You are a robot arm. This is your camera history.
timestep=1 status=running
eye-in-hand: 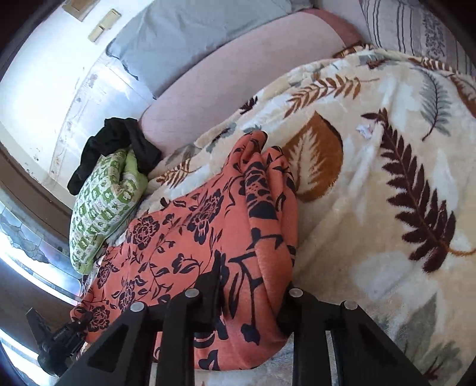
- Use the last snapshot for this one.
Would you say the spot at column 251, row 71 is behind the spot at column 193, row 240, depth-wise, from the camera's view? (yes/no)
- Yes.
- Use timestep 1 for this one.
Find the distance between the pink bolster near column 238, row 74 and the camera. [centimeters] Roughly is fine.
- 36 centimeters.
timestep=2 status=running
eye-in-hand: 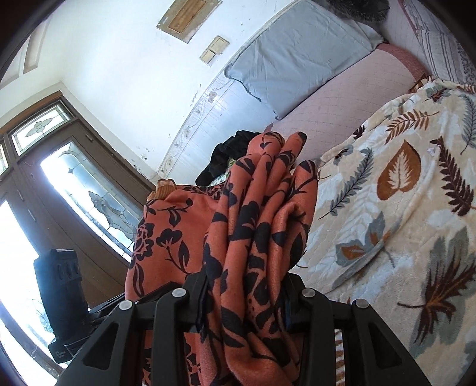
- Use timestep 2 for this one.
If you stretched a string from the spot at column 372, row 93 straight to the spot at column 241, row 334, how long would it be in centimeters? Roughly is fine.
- 68 centimeters.
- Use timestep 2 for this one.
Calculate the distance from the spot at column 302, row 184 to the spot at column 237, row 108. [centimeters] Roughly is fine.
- 91 centimeters.
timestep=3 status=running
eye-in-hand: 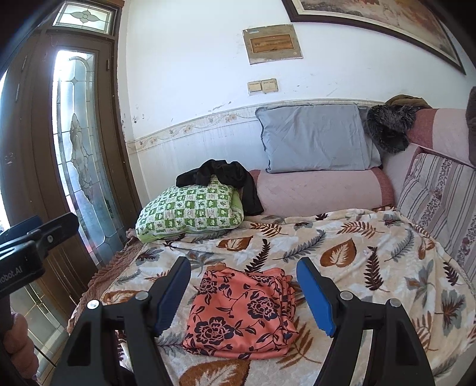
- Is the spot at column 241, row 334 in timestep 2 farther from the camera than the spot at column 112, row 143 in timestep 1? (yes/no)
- No.
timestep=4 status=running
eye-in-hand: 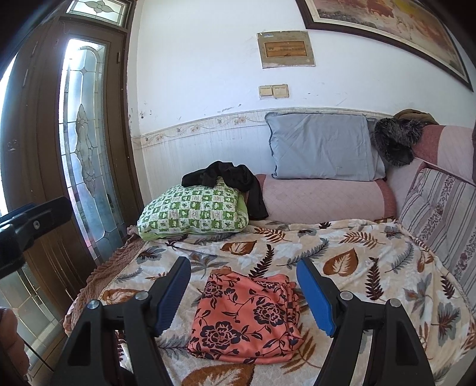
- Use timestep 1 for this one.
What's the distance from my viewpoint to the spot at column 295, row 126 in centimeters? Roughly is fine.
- 26 centimeters.
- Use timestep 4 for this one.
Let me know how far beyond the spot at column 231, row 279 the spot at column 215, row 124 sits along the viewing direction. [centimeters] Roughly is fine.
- 56 centimeters.
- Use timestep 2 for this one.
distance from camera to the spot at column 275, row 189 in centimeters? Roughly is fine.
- 11 centimeters.
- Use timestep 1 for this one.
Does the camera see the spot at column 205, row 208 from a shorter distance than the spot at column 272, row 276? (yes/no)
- No.
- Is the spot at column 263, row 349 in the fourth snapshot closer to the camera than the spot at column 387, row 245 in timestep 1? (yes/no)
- No.
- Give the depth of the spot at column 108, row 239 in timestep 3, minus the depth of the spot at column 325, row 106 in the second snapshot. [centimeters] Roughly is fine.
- 45 centimeters.
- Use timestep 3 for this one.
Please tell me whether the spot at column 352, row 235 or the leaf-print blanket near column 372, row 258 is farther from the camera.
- The spot at column 352, row 235.
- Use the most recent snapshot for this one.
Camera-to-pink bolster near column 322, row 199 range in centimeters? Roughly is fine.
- 79 centimeters.
